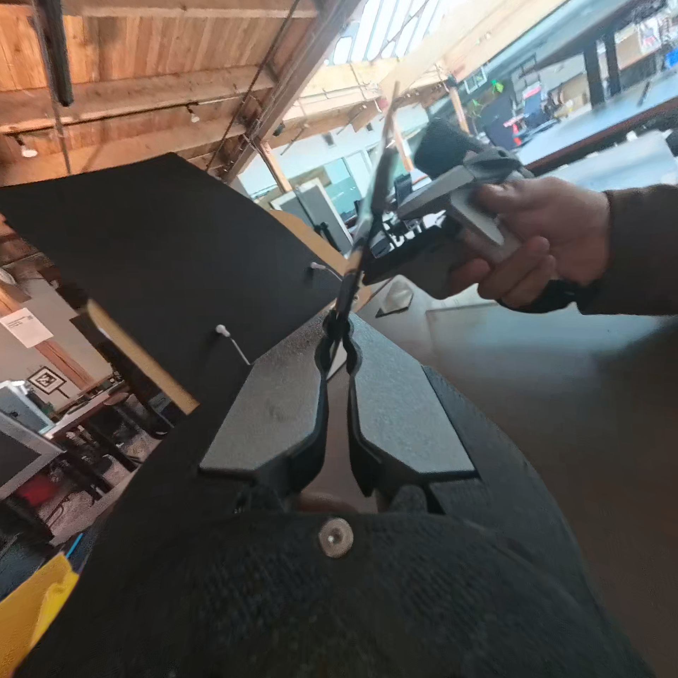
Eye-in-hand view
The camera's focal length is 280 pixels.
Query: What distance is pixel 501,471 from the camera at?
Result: 0.06 m
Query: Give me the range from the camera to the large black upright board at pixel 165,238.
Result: 0.41 m
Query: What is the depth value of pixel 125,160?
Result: 4.29 m
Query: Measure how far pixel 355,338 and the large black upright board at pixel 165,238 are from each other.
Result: 0.41 m
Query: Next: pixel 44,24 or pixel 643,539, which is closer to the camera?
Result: pixel 643,539
